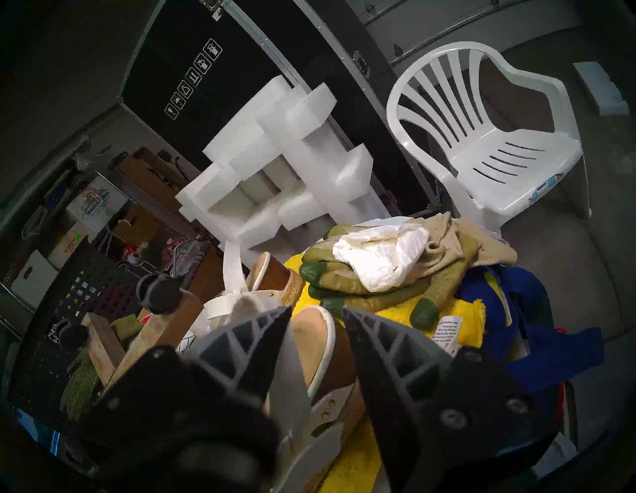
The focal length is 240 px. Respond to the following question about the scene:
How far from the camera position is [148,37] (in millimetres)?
811

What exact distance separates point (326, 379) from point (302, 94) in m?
0.88

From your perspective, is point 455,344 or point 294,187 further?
point 294,187

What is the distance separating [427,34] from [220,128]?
2.39 meters

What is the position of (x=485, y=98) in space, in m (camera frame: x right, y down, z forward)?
(1.410, -1.216, 1.741)

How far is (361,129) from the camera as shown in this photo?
997 mm

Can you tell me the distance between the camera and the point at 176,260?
1726 millimetres

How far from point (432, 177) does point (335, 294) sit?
1.25 meters

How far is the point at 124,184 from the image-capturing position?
2.08m

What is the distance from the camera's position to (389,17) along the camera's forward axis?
2.01 metres

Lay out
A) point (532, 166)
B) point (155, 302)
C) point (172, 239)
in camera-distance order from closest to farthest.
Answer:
point (155, 302) → point (532, 166) → point (172, 239)

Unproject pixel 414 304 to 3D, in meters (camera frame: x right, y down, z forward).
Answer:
(0.088, 0.054, 0.211)

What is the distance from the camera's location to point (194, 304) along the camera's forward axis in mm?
313

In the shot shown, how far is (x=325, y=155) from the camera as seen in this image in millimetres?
805

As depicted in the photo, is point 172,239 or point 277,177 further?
point 172,239

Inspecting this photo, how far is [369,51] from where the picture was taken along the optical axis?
1.07 meters

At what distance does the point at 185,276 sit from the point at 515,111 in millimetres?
2614

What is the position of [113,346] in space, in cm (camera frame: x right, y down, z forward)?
(-31.4, 15.9, 32.1)

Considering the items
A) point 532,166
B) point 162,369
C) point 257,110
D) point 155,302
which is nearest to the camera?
point 162,369

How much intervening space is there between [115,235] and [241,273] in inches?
82.07

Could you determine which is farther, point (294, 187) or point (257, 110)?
point (294, 187)

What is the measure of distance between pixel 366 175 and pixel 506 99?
1.72 metres

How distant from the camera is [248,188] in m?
1.23
